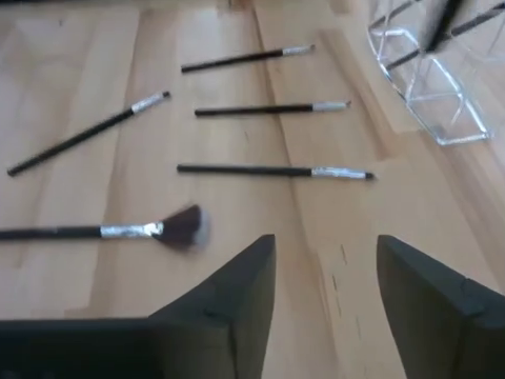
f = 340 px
Q1. An arrow drawn on the photo from the thin makeup brush at x=296, y=51 to the brush handle at x=64, y=232 points which way horizontally, left or right?
A1. Left

Q2. With respect to the brush handle at x=64, y=232, does a leftward slide of the gripper in the camera image move it toward it or away from it?
A2. Toward it

Q3. Does reaching the thin makeup brush at x=296, y=51 with the camera take a longer move than reaching the brush handle at x=64, y=232?
A3. Yes

